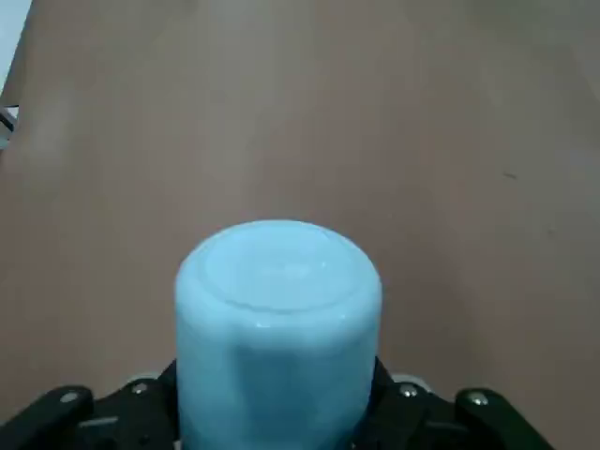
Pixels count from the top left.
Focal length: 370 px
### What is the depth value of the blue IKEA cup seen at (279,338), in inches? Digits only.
3.1

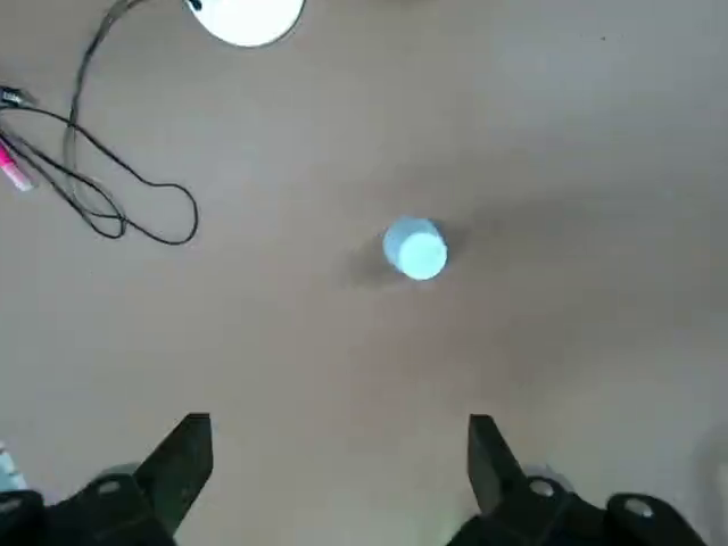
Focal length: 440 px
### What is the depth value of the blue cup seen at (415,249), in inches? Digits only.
20.0

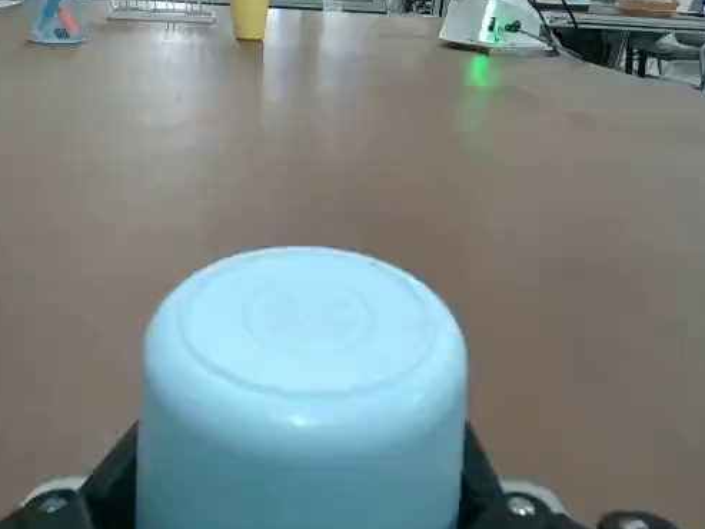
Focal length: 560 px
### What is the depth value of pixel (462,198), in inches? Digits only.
15.0

